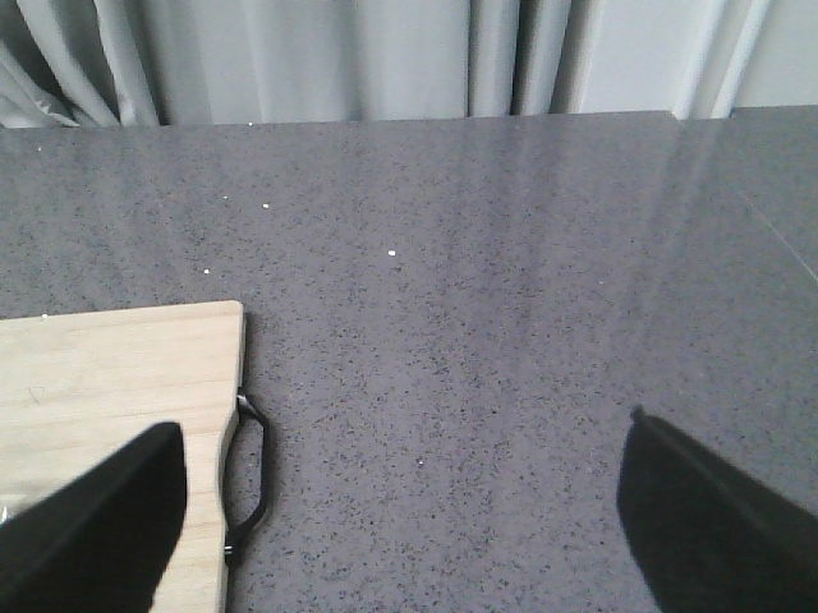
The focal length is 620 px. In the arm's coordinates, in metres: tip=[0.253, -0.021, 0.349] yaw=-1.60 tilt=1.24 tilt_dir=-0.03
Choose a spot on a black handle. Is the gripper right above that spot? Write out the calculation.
Black handle: pixel (237, 535)
Where the gripper would land: below the image
Error right in the image: about -0.098 m
Error up in the image: about 0.107 m
Image right, in the arm's axes = (cos(yaw), sin(yaw)) = (cos(-1.60), sin(-1.60)) = (-0.029, -1.000)
Image up, in the arm's axes = (-sin(yaw), cos(yaw)) = (1.000, -0.029)
Move = error right * image right + error up * image up = -0.098 * (-0.029, -1.000) + 0.107 * (1.000, -0.029) = (0.110, 0.095) m
Goal = tip + move = (0.253, -0.021) + (0.110, 0.095) = (0.363, 0.074) m
Length of the move = sqrt(0.110^2 + 0.095^2) = 0.145 m
Lined up (within 0.02 m)? 0.145 >= 0.02, so no
